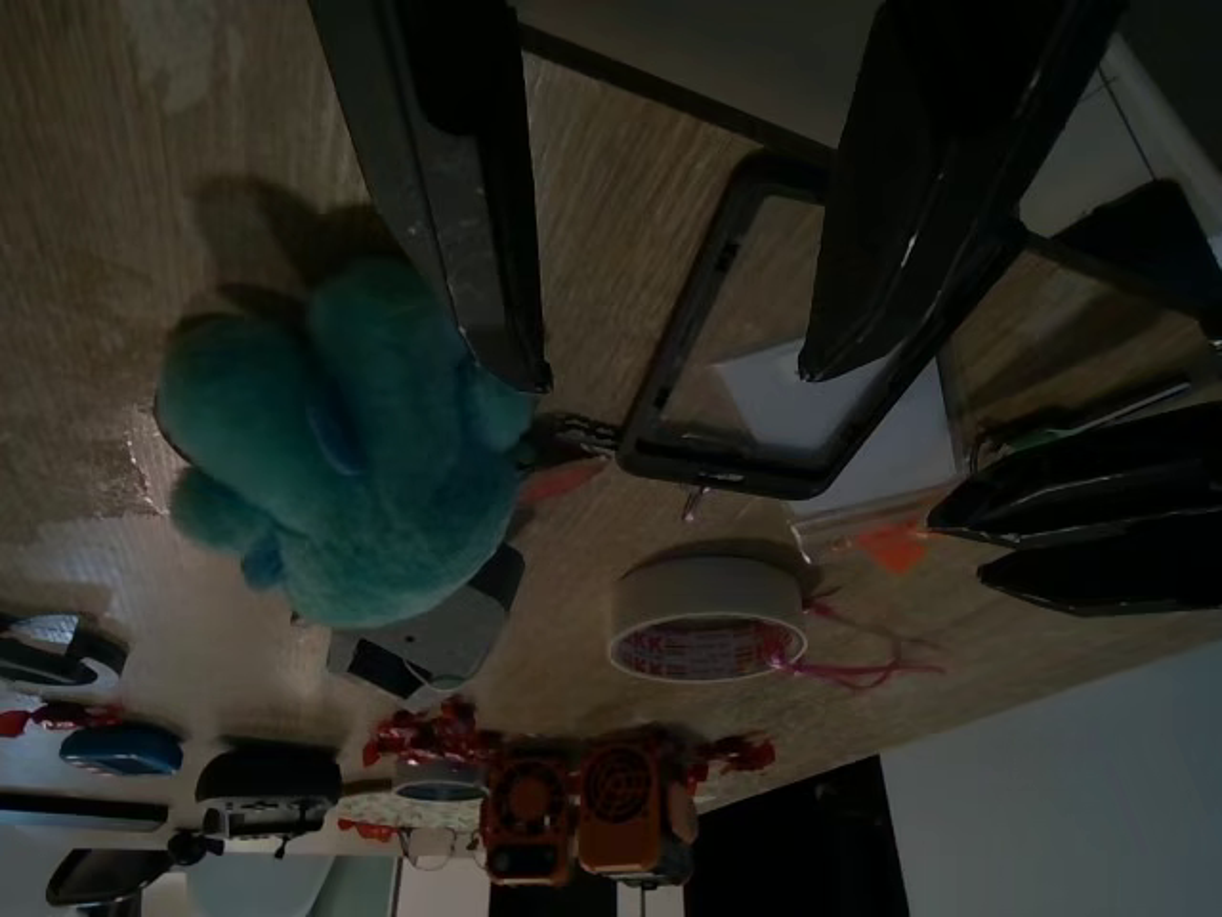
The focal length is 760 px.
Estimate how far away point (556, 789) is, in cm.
55.9
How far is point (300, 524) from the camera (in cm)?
17.8
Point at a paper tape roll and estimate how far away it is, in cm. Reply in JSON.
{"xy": [697, 639], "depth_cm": 40.6}
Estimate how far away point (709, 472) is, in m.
0.26
